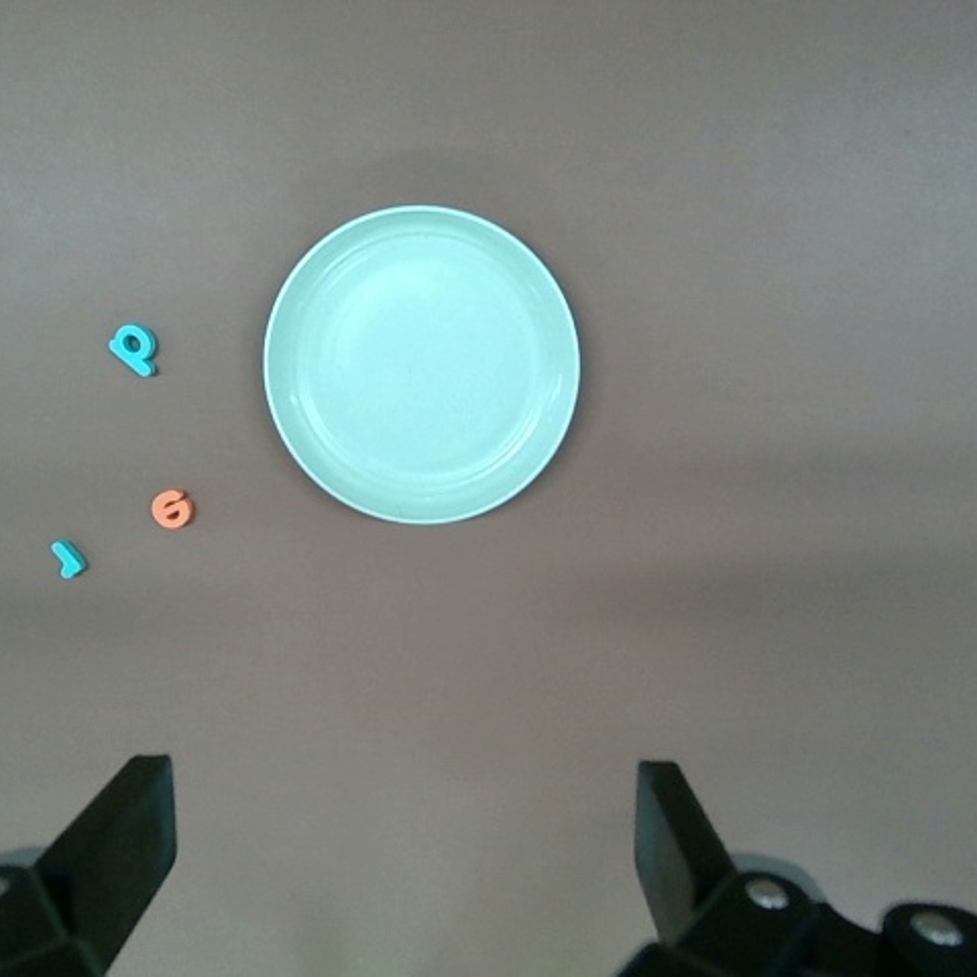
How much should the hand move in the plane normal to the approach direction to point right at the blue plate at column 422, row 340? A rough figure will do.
Left 0.01 m / up 0.12 m

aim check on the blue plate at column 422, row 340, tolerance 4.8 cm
Nope

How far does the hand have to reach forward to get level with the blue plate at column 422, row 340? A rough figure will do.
0.36 m

